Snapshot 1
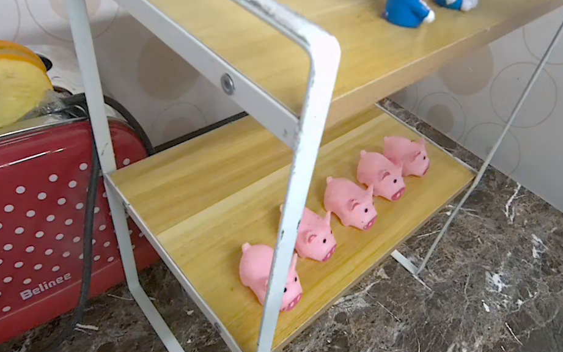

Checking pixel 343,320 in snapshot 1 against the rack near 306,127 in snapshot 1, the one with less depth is the rack near 306,127 in snapshot 1.
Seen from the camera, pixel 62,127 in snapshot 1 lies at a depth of 33.6 centimeters.
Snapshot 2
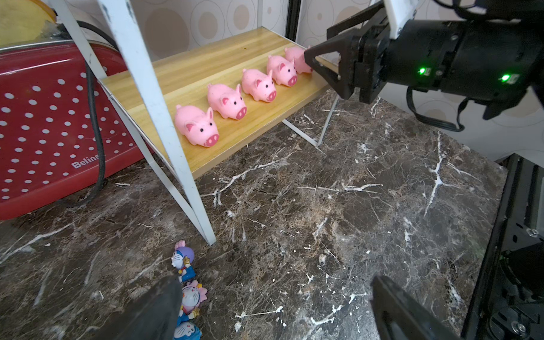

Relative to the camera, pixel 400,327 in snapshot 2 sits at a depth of 7.3 centimeters.
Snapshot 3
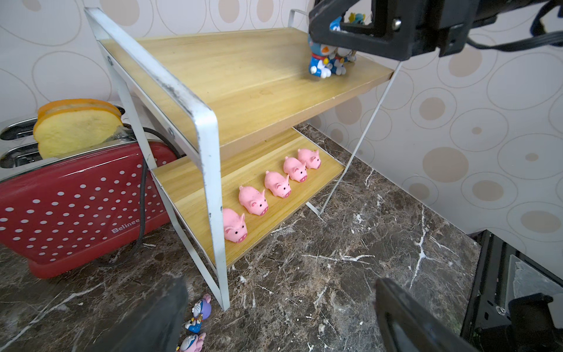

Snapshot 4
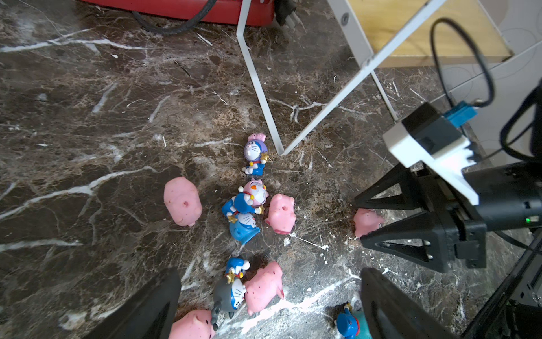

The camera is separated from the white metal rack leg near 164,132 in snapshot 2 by 14.3 centimeters.
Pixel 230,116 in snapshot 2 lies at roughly 22.7 centimeters from the camera.
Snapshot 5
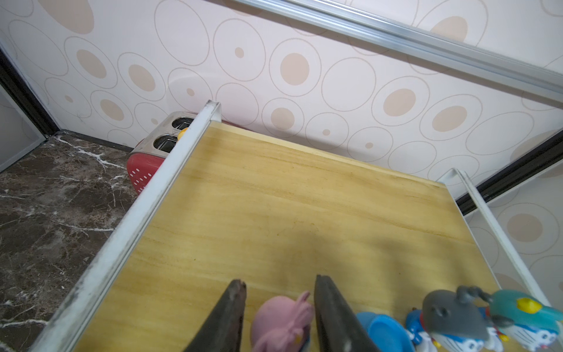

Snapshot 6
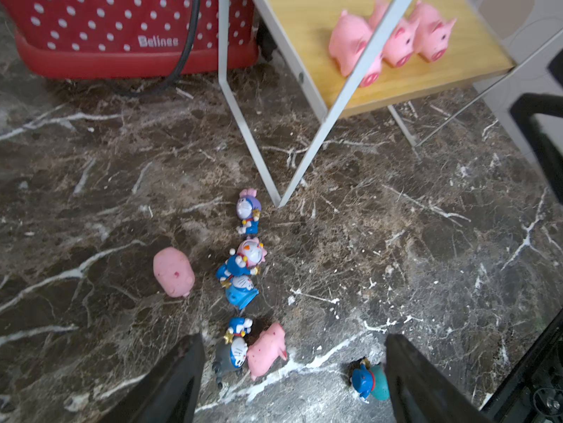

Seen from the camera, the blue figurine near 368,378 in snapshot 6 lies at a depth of 24.5 centimeters.
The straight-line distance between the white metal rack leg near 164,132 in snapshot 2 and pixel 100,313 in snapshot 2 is 26.6 centimeters.
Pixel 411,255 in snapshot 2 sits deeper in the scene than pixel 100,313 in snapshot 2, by 6.7 centimeters.
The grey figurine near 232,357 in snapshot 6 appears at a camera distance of 21.8 centimeters.
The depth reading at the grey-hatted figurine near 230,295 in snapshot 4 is 17.2 centimeters.
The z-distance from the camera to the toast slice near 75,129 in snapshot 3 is 28.5 centimeters.
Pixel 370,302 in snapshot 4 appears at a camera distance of 8.5 centimeters.
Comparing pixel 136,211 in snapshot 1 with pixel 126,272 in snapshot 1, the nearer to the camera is pixel 136,211 in snapshot 1.
